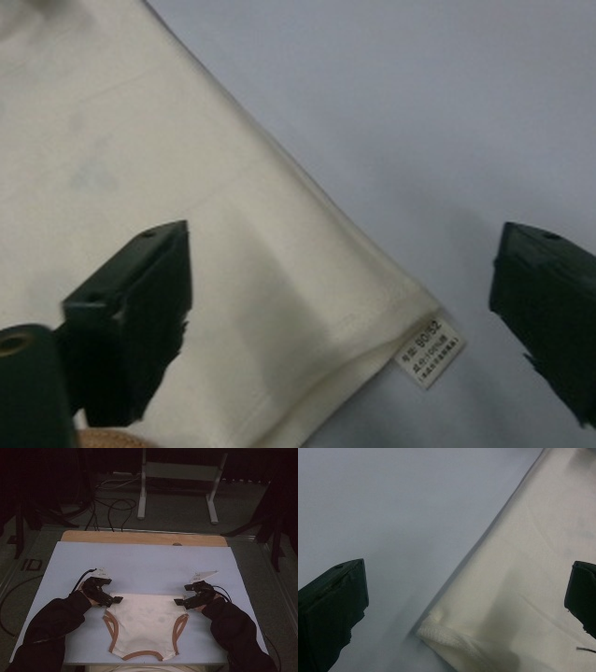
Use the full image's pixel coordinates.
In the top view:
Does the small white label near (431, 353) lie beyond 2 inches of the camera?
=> Yes
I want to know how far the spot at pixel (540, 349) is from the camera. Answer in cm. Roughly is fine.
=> 8 centimetres
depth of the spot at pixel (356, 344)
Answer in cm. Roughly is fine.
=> 12 centimetres
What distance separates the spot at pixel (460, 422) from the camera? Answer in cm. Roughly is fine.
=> 11 centimetres
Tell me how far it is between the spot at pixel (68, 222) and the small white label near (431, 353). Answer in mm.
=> 141 millimetres
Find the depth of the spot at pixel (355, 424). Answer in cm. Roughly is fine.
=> 11 centimetres
